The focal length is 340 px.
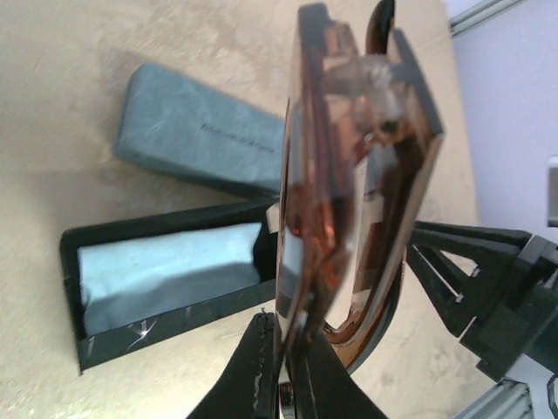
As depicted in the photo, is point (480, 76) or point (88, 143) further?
point (480, 76)

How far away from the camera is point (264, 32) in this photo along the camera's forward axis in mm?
345

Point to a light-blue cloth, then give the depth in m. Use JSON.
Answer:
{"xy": [166, 271], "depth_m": 0.243}

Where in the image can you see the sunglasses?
[349,175]

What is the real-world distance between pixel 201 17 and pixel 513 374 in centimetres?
78.8

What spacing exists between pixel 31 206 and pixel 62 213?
0.02 metres

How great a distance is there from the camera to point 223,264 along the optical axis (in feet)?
0.89

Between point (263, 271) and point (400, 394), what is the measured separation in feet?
0.83

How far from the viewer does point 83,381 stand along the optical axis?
20.6cm

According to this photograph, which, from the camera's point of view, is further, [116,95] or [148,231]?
[116,95]

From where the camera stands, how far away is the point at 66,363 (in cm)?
20.2

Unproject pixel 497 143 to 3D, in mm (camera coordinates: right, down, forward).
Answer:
(426, -131, 661)

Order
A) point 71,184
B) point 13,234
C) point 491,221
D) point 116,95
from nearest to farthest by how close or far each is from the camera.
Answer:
1. point 13,234
2. point 71,184
3. point 116,95
4. point 491,221

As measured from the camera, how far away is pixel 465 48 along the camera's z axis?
711mm

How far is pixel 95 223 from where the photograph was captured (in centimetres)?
22.3

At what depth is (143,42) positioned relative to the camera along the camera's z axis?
262 millimetres

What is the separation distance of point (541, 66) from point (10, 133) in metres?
0.78

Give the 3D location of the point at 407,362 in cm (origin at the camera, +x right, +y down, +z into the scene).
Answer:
(15.7, 18.7, 41.6)

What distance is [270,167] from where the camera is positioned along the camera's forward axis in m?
0.28
